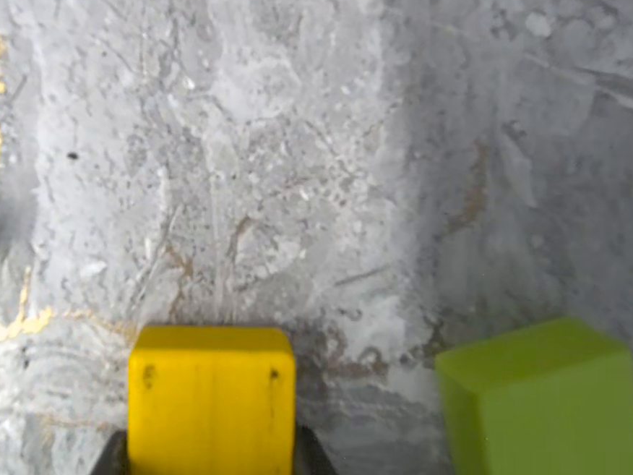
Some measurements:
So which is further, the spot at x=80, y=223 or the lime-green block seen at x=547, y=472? the lime-green block seen at x=547, y=472
